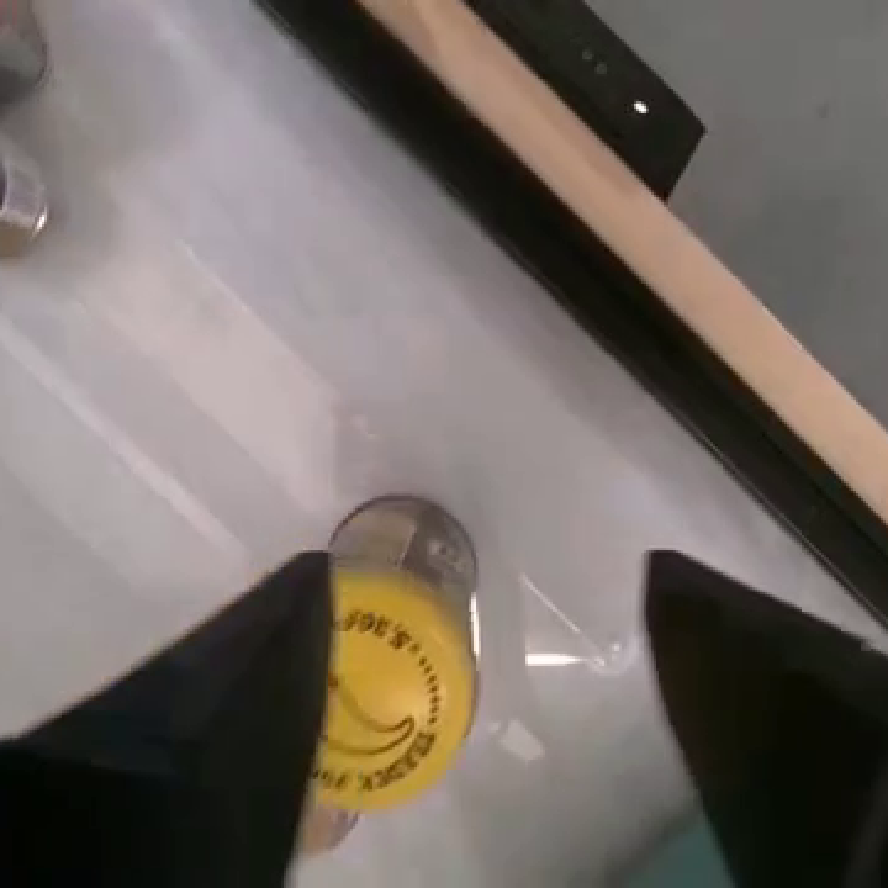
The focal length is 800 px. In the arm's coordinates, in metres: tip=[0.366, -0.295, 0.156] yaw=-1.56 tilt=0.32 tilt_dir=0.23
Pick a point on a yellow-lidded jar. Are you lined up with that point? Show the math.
Yellow-lidded jar: pixel (400, 672)
Spot straight below the gripper: (483, 477)
Error right in the image ≈ -0.017 m
Error up in the image ≈ -0.030 m
Image right, in the arm's axes = (cos(yaw), sin(yaw)) = (cos(-1.56), sin(-1.56)) = (0.011, -1.000)
Image up, in the arm's axes = (-sin(yaw), cos(yaw)) = (1.000, 0.011)
Move = error right × image right + error up × image up = -0.017 × (0.011, -1.000) + (-0.030) × (1.000, 0.011) = (-0.030, 0.017) m
Goal = tip + move = (0.366, -0.295) + (-0.030, 0.017) = (0.336, -0.278) m
Distance to move = √((-0.030)² + 0.017²) = 0.034 m
Lined up (within 0.02 m)? 0.034 ≥ 0.02, so no
